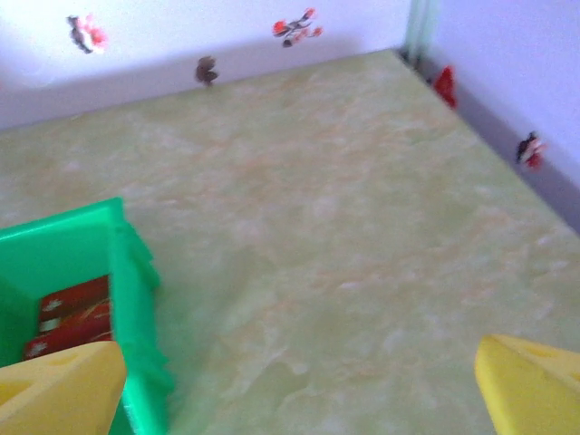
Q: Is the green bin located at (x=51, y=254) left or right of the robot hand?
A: Left, no doubt.
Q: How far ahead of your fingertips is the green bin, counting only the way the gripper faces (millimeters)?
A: 164 mm from the fingertips.
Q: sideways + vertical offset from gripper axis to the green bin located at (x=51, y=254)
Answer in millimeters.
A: Move 189 mm left and 66 mm down.
